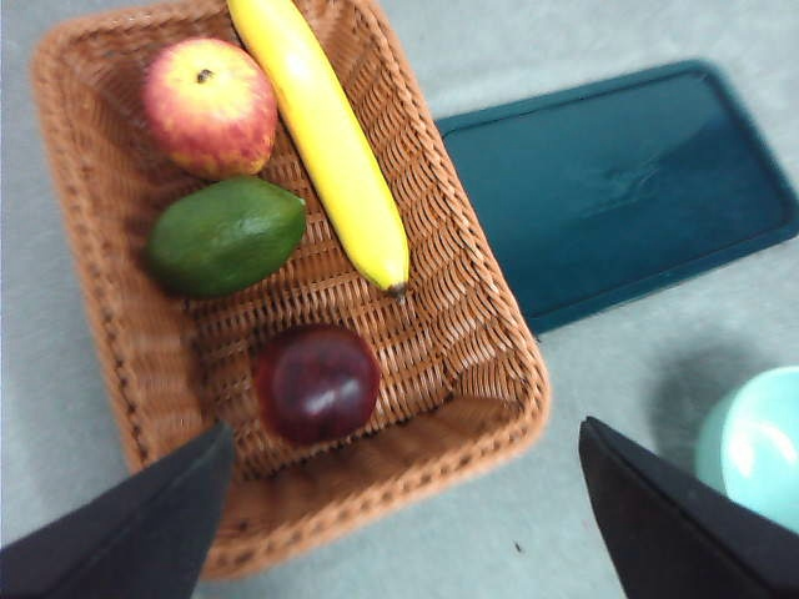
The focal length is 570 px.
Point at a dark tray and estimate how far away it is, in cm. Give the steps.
Location: (611, 187)
Opposite edges: (589, 84), (664, 285)
Apparent size = √((664 − 589)² + (285 − 84)²) = 215 px
True size ≈ 16.5 cm
Distance from the camera = focal length × true size ÷ apparent size = 570 × 16.5 ÷ 215 = 43.7 cm
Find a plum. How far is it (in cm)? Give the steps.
Location: (317, 383)
Opposite edges: (257, 396), (379, 371)
Apparent size = √((379 − 257)² + (396 − 371)²) = 125 px
True size ≈ 5.9 cm
Distance from the camera = focal length × true size ÷ apparent size = 570 × 5.9 ÷ 125 = 26.9 cm
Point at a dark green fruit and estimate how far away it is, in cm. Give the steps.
Location: (225, 235)
Opposite edges: (152, 270), (303, 203)
Apparent size = √((303 − 152)² + (270 − 203)²) = 165 px
True size ≈ 8.4 cm
Distance from the camera = focal length × true size ÷ apparent size = 570 × 8.4 ÷ 165 = 29.0 cm
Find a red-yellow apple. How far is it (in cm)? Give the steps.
Location: (207, 105)
Opposite edges: (200, 38), (219, 177)
Apparent size = √((219 − 200)² + (177 − 38)²) = 140 px
True size ≈ 7.1 cm
Distance from the camera = focal length × true size ÷ apparent size = 570 × 7.1 ÷ 140 = 28.9 cm
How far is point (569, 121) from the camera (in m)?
0.420
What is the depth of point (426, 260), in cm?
33.2
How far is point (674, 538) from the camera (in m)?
0.086
